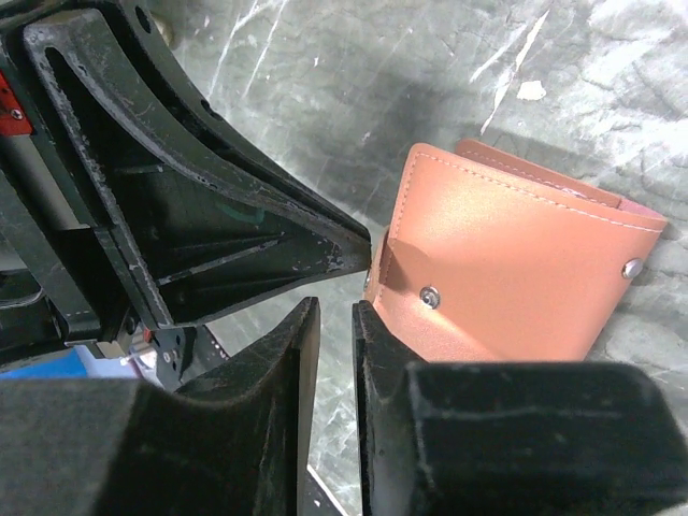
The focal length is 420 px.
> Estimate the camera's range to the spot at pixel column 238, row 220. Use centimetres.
14.6
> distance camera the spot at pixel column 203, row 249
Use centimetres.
14.9
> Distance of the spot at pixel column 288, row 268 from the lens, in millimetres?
164
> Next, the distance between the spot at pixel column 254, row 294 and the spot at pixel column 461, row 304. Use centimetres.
7.7
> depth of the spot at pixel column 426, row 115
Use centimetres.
16.9
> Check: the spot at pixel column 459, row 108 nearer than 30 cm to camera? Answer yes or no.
yes
